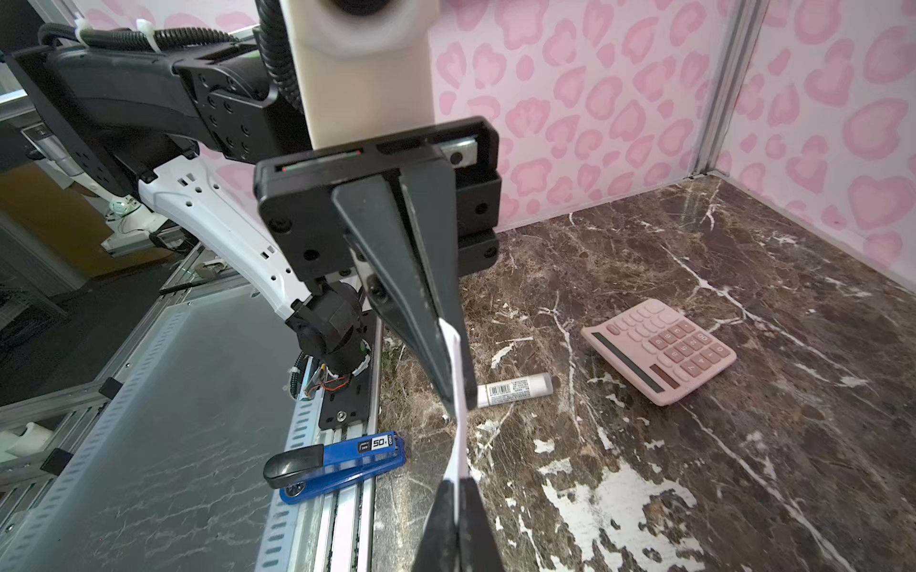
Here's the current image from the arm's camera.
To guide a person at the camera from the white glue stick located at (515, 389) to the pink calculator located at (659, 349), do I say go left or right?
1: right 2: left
1
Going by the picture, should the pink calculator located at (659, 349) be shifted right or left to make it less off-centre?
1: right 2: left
2
